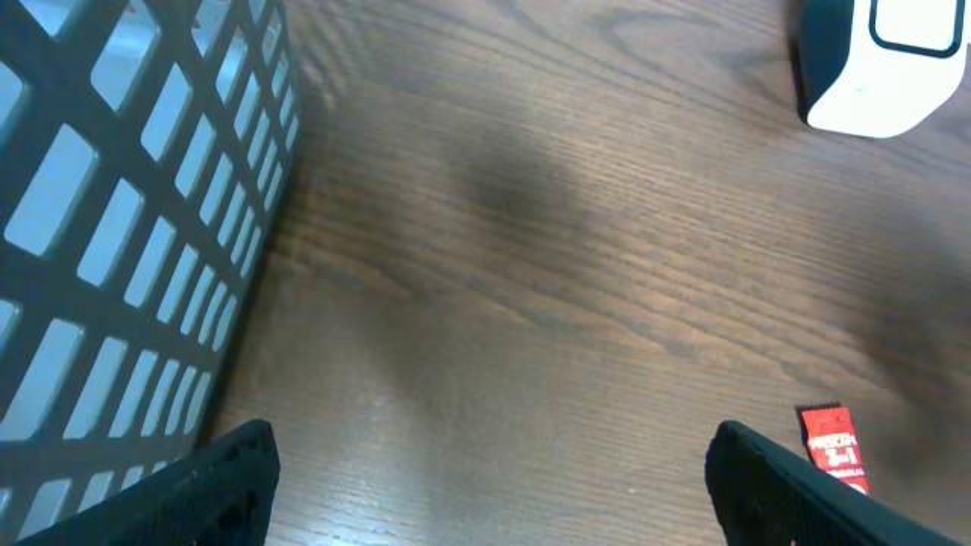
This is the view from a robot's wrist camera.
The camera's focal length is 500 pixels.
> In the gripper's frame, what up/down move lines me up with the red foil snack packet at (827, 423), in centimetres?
14.7 cm down
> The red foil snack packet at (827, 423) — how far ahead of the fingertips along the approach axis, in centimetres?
approximately 16.3 cm
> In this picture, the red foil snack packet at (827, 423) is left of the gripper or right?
right
